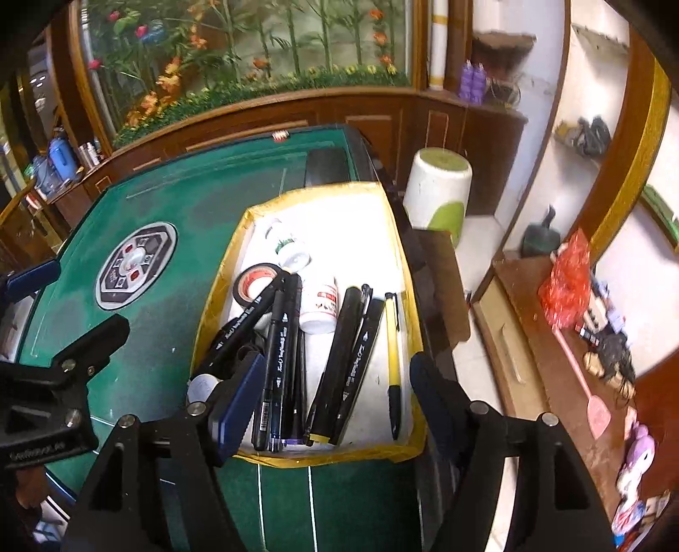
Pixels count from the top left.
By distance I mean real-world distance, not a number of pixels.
Prompt: How far is pixel <389, 312> located from pixel <152, 467>?
Response: My estimate is 21.9 cm.

Prompt: Could you check which is nearer to the camera, pixel <233, 225> or pixel <382, 336>?
Response: I'd say pixel <382, 336>.

Prompt: Which is farther away in this picture, pixel <389, 312> or pixel <152, 467>?
Response: Pixel <389, 312>.

Prompt: What is the distance between the camera and pixel <343, 192>?
Response: Looks like 31.1 cm.

Prompt: Is the distance from the camera to pixel <340, 188> greater than the distance to pixel <444, 80>? Reply YES or NO.
Response: NO

Prompt: How distant is pixel <444, 80> from pixel <233, 225>?
Response: Best guess: 145.6 cm.

Prompt: What's the spatial distance between pixel <340, 188> and pixel <343, 192>?
Response: roughly 0.6 cm

